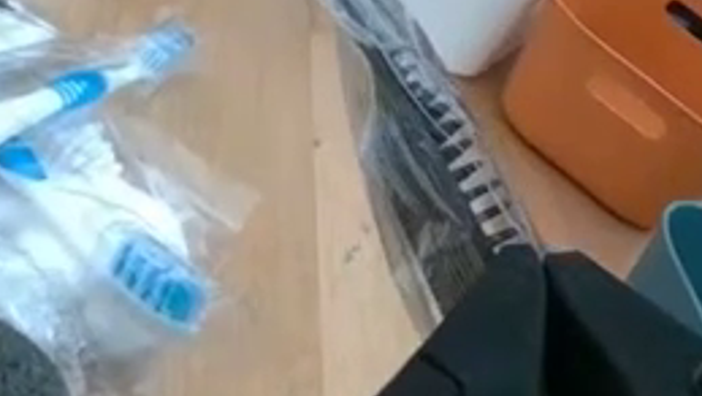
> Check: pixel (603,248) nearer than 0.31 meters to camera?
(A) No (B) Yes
A
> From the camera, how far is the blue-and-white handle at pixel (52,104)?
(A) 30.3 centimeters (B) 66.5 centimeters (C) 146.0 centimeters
A
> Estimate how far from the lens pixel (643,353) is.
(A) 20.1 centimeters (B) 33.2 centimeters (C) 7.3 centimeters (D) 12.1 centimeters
C
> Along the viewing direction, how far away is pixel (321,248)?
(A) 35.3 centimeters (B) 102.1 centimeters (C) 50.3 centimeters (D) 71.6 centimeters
A
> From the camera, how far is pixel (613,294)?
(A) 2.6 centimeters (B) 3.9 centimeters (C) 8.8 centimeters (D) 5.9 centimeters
C
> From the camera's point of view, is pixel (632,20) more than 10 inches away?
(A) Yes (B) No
A
